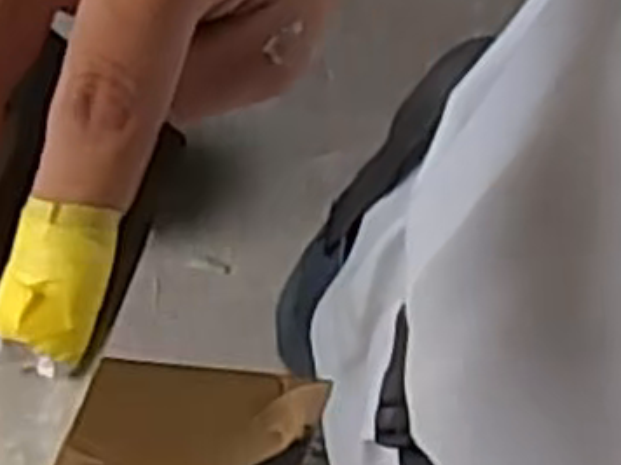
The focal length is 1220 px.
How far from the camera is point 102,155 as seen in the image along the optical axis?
217 millimetres

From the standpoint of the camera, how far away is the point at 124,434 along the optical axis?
9.80 inches

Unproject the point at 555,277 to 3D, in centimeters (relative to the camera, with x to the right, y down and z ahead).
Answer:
(6.6, 1.2, 33.6)

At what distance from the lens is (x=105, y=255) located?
0.218 metres

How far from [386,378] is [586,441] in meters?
0.138

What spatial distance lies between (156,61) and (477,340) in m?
0.178

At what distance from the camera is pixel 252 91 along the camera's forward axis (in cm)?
26.6

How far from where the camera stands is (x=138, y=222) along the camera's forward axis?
8.84 inches

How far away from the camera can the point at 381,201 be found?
609mm

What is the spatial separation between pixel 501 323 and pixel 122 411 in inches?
5.61

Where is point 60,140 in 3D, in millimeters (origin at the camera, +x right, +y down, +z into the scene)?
(-45, -16, 216)

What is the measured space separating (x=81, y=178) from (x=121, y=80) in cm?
1.9

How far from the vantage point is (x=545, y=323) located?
0.341m

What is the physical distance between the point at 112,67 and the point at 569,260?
0.158 m

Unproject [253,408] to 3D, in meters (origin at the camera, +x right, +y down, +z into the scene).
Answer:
(-0.012, 0.037, 0.258)

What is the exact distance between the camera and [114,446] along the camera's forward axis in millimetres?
247

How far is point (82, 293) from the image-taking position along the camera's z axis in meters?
0.217

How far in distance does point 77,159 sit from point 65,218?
11 mm
